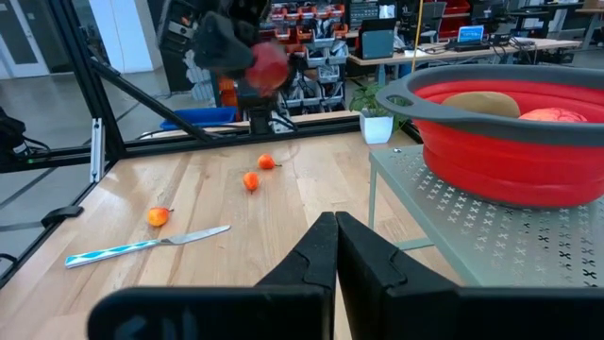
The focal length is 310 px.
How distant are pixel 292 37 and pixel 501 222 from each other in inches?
93.38

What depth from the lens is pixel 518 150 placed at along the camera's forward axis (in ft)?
0.638

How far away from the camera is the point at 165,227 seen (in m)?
0.507

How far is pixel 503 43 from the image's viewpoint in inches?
101.31

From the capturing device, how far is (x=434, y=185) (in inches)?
10.84

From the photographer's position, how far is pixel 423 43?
322.3cm

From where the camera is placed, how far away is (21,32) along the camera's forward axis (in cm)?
446.4

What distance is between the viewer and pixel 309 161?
0.687m

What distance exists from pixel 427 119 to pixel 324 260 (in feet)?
0.533

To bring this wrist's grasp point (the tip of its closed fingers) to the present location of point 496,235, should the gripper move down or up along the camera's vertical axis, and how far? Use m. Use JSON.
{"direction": "down", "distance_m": 0.026}

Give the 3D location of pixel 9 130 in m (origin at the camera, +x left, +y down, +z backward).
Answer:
(0.705, -0.099, -0.727)

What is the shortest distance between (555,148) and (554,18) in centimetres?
622.5

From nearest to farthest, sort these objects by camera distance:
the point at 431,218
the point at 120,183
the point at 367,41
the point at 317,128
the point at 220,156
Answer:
the point at 431,218, the point at 120,183, the point at 220,156, the point at 317,128, the point at 367,41

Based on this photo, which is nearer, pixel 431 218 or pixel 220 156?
pixel 431 218

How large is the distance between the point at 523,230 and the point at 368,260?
20.3 centimetres

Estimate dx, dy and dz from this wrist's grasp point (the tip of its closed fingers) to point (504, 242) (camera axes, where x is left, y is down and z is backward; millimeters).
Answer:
(-126, 29, -96)

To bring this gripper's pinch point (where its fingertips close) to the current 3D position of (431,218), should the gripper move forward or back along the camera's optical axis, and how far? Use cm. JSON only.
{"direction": "forward", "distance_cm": 12.6}

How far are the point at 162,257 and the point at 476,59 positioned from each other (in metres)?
2.929

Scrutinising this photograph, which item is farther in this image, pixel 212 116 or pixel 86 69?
pixel 212 116

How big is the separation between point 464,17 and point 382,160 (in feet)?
15.438

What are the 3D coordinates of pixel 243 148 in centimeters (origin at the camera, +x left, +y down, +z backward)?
(15.1, -5.9, -77.8)

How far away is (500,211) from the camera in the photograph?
0.234 meters

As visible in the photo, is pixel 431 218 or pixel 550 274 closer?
pixel 550 274

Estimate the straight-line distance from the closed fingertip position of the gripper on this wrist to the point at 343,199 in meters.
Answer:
0.439

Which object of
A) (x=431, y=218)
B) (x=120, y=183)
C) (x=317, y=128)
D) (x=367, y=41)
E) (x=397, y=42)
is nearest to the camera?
(x=431, y=218)

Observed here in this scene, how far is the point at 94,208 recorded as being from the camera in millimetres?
573

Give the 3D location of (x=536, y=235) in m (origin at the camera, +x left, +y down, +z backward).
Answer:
(-0.161, 0.044, -0.208)
